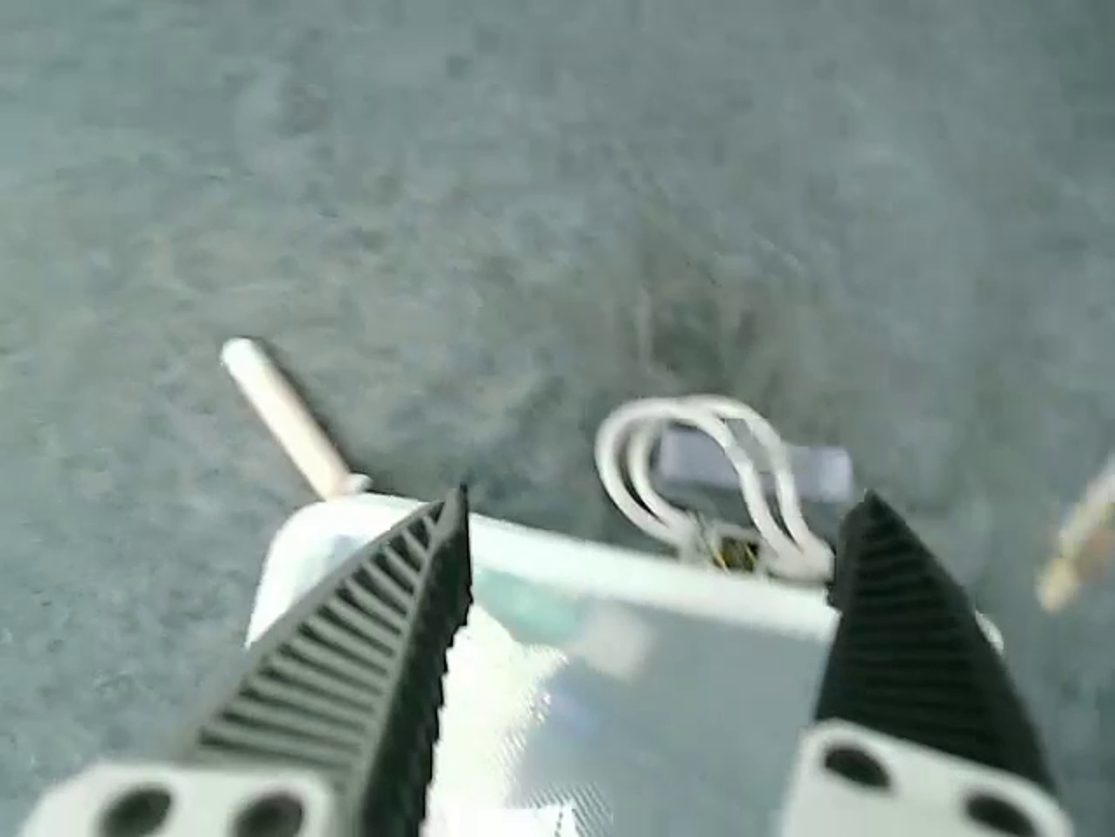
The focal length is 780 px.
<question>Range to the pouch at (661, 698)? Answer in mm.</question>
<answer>252 millimeters</answer>
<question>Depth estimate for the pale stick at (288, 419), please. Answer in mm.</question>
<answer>260 millimeters</answer>
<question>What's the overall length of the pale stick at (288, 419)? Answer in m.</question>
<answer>0.070 meters</answer>
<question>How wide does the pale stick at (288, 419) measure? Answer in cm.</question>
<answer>1.4 centimeters</answer>
